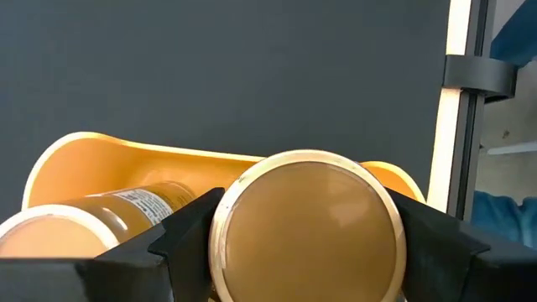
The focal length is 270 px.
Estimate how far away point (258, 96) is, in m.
0.229
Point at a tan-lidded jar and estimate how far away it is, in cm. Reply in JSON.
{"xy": [75, 227], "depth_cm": 11.5}
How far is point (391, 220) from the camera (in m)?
0.089
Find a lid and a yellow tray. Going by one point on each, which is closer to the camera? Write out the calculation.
Lid: pixel (308, 246), depth ~ 9.0 cm
Yellow tray: pixel (92, 164), depth ~ 16.3 cm
Depths: 9.0 < 16.3
Closer to the camera: lid
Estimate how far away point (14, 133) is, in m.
0.227
